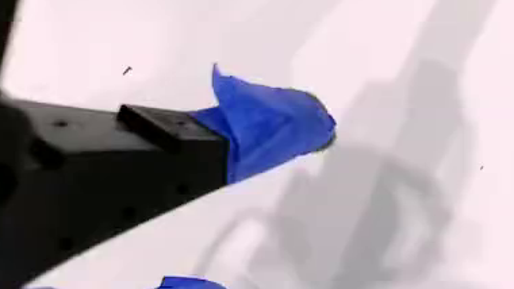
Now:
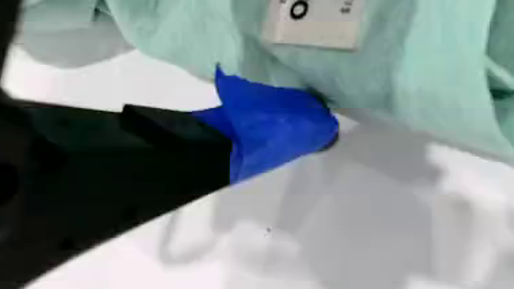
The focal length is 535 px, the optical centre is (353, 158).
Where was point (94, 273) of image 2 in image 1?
[233, 11]
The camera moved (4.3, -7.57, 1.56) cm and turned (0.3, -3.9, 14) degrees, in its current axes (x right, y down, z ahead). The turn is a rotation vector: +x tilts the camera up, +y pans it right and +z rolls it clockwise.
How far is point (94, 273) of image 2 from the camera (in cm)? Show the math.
Match in image 1: (233, 11)
Lens distortion: small
Corrected for the turn = (233, 11) rotated by (-0.3, 3.9, -14) degrees = (240, 45)
Shift in y = 45 - 273 = -228 px
Pixels from centre = 45 - 158 = -113 px
Depth = (focal length * move down - pixels from centre * move ahead) / shift = (535 * (-7.57) - (-113) * 1.56) / (-228) = (-4049.95 - (-176.28)) / (-228) = -3873.67 / (-228) = 17.0 cm
